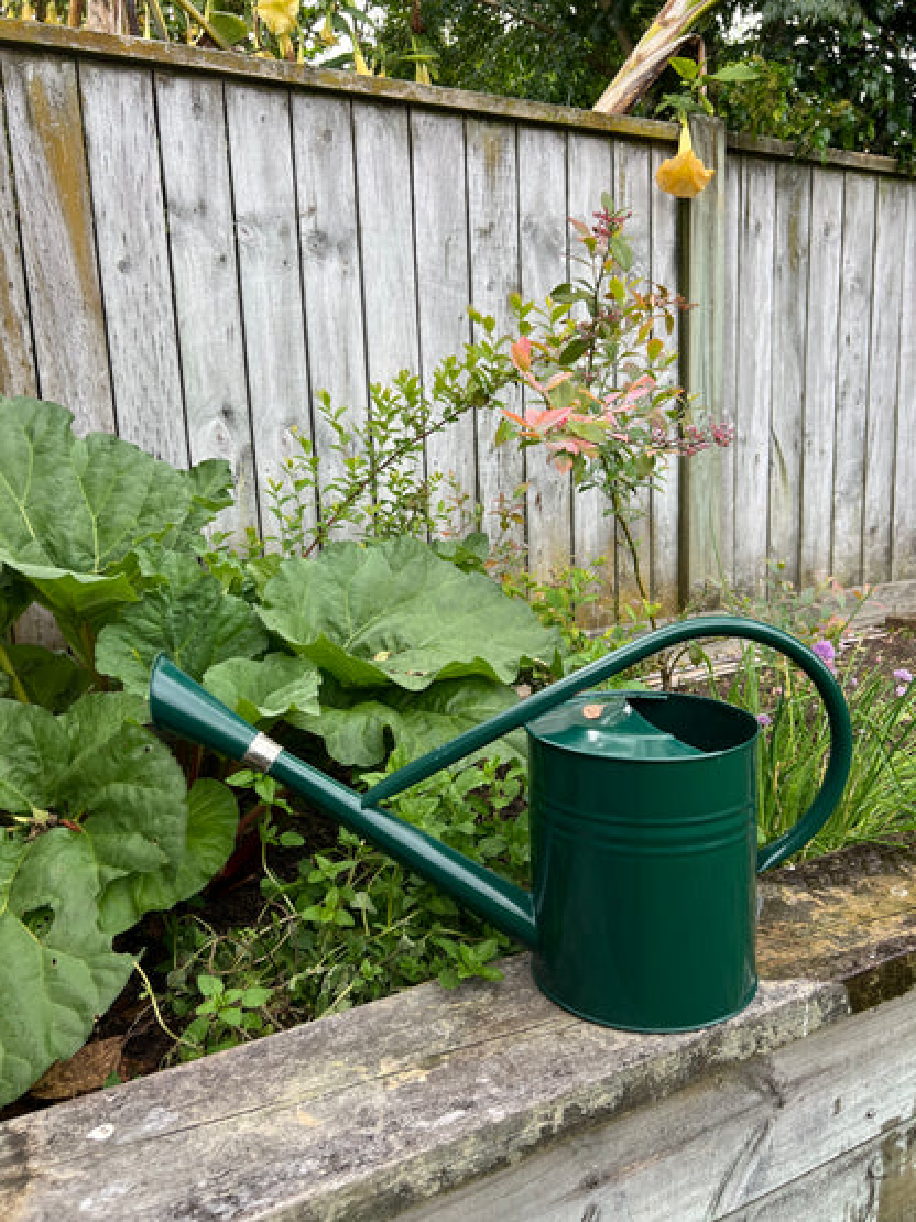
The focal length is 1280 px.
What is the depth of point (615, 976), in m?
1.08
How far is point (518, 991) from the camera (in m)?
1.16
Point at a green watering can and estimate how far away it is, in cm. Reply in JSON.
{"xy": [593, 828], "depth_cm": 106.0}
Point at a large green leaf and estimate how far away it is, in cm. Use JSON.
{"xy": [401, 617], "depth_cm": 143.8}
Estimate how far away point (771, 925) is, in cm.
126.5
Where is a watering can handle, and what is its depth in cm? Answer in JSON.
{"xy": [639, 655], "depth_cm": 105.5}
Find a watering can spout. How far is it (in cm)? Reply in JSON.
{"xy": [335, 802], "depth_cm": 109.0}
